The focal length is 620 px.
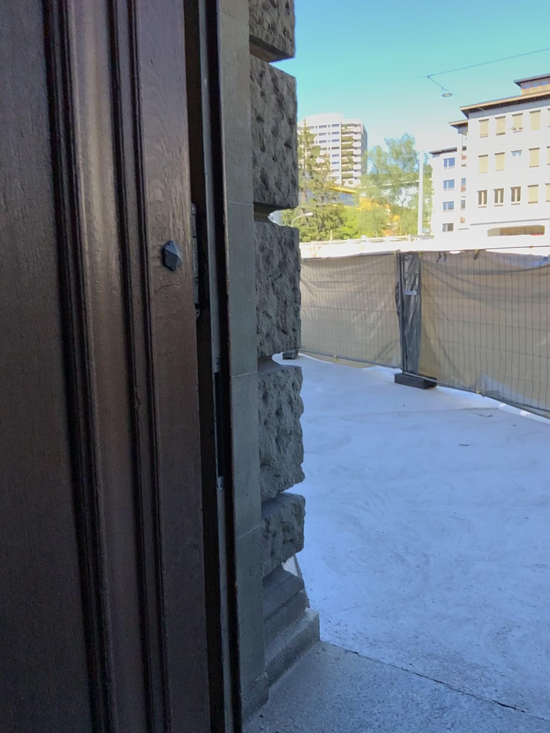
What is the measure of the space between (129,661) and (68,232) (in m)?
0.84

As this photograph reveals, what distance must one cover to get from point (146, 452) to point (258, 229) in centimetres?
103

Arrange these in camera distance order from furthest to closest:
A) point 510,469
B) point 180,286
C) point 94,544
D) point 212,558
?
point 510,469 → point 212,558 → point 180,286 → point 94,544

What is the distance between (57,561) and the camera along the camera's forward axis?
1.08 metres

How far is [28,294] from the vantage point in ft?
3.28

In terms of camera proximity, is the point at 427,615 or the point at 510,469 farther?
the point at 510,469

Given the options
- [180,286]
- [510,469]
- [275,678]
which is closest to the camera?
[180,286]

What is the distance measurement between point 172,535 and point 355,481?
3.50 m

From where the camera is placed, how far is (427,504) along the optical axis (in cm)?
412

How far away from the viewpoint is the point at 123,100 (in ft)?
3.75

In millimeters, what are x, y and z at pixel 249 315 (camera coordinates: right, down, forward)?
(-84, -155, 1926)

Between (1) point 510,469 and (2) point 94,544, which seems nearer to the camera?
(2) point 94,544

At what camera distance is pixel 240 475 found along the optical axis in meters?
1.84

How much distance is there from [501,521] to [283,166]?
2.75 m

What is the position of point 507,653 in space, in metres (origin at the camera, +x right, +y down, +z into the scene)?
(0.89, 1.11, 2.36)

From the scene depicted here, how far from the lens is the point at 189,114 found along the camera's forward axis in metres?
1.29

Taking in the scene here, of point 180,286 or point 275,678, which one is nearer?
point 180,286

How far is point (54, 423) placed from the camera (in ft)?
3.46

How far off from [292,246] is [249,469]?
2.68 ft

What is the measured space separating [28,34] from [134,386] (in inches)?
24.7

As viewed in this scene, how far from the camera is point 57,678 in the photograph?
1.09 m

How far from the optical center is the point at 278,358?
7.04 feet

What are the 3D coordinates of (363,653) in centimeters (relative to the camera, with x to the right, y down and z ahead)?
(33, 110, 235)
